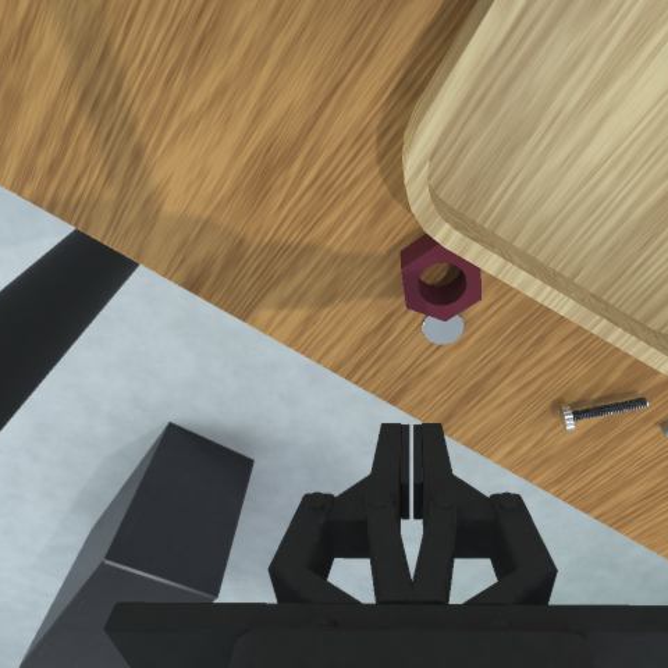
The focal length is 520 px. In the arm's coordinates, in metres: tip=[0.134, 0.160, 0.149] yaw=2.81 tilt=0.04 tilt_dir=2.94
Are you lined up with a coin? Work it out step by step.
Coin: pixel (443, 330)
Where the gripper would land: (402, 284)
Offset right in the image ≈ 0.019 m
Offset up in the image ≈ -0.024 m
Image right, in the arm's axes = (cos(yaw), sin(yaw)) = (cos(2.81), sin(2.81)) = (-0.946, 0.326)
Image up, in the arm's axes = (-sin(yaw), cos(yaw)) = (-0.326, -0.946)
Move = offset right × image right + offset up × image up = 0.019 × (-0.946, 0.326) + (-0.024) × (-0.326, -0.946) = (-0.010, 0.029) m
Target = tip + move = (0.134, 0.160) + (-0.010, 0.029) = (0.124, 0.189) m
Distance to move = √((-0.010)² + 0.029²) = 0.031 m
Lined up (within 0.02 m)? 0.031 ≥ 0.02, so no
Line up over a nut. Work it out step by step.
Nut: pixel (437, 295)
Where the gripper would land: (402, 284)
Offset right in the image ≈ 0.015 m
Offset up in the image ≈ -0.001 m
Image right, in the arm's axes = (cos(yaw), sin(yaw)) = (cos(2.81), sin(2.81)) = (-0.946, 0.326)
Image up, in the arm's axes = (-sin(yaw), cos(yaw)) = (-0.326, -0.946)
Move = offset right × image right + offset up × image up = 0.015 × (-0.946, 0.326) + (-0.001) × (-0.326, -0.946) = (-0.014, 0.006) m
Target = tip + move = (0.134, 0.160) + (-0.014, 0.006) = (0.120, 0.166) m
Distance to move = √((-0.014)² + 0.006²) = 0.015 m
Lined up before the move (within 0.02 m)? 0.015 < 0.02, so yes
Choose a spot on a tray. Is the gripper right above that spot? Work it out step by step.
Tray: pixel (626, 155)
Where the gripper would land: (402, 284)
Offset right in the image ≈ 0.087 m
Offset up in the image ≈ 0.057 m
Image right, in the arm's axes = (cos(yaw), sin(yaw)) = (cos(2.81), sin(2.81)) = (-0.946, 0.326)
Image up, in the arm's axes = (-sin(yaw), cos(yaw)) = (-0.326, -0.946)
Move = offset right × image right + offset up × image up = 0.087 × (-0.946, 0.326) + 0.057 × (-0.326, -0.946) = (-0.101, -0.026) m
Target = tip + move = (0.134, 0.160) + (-0.101, -0.026) = (0.033, 0.134) m
Distance to move = √((-0.101)² + (-0.026)²) = 0.104 m
Lined up (within 0.02 m)? 0.104 ≥ 0.02, so no
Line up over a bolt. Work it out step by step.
Bolt: pixel (599, 411)
Where the gripper would land: (402, 284)
Offset right in the image ≈ 0.101 m
Offset up in the image ≈ -0.073 m
Image right, in the arm's axes = (cos(yaw), sin(yaw)) = (cos(2.81), sin(2.81)) = (-0.946, 0.326)
Image up, in the arm's axes = (-sin(yaw), cos(yaw)) = (-0.326, -0.946)
Move = offset right × image right + offset up × image up = 0.101 × (-0.946, 0.326) + (-0.073) × (-0.326, -0.946) = (-0.072, 0.102) m
Target = tip + move = (0.134, 0.160) + (-0.072, 0.102) = (0.062, 0.262) m
Distance to move = √((-0.072)² + 0.102²) = 0.125 m
Lined up before the move (within 0.02 m)? 0.125 ≥ 0.02, so no
